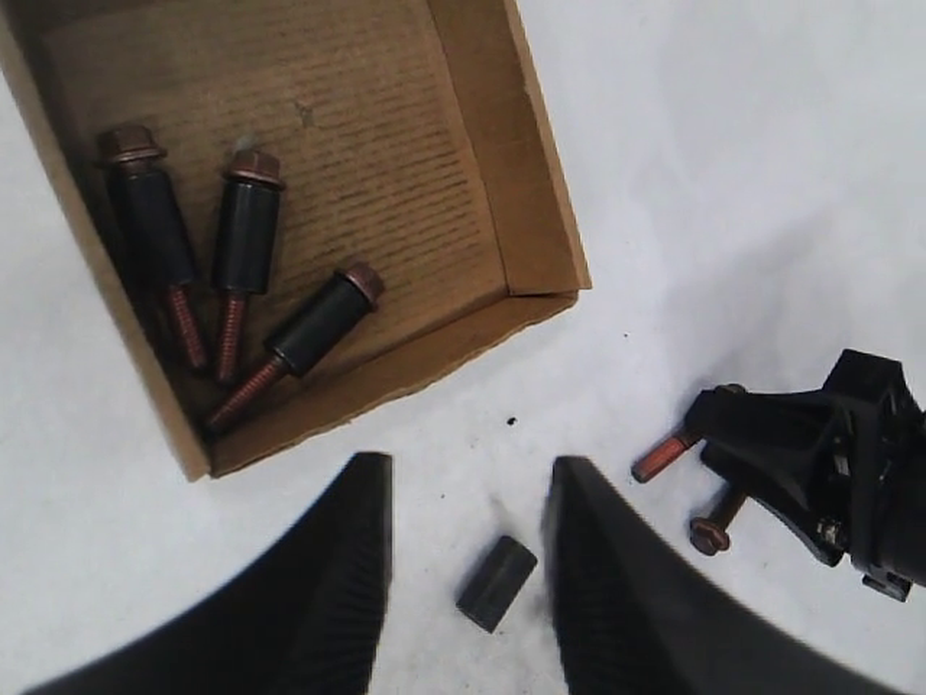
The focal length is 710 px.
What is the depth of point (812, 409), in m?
0.31
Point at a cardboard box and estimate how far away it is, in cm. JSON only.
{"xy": [400, 115], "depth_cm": 27.4}
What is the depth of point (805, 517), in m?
0.32
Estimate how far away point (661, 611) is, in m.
0.07
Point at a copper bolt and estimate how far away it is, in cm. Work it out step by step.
Pixel: (709, 536)
Edges: (703, 554), (726, 488)
Size in the image = √((726 - 703)² + (554 - 488)²) = 70 px
True size ≈ 3.7 cm
Depth = focal length · true size / size in the image = 710 · 3.7 / 70 = 37.5 cm
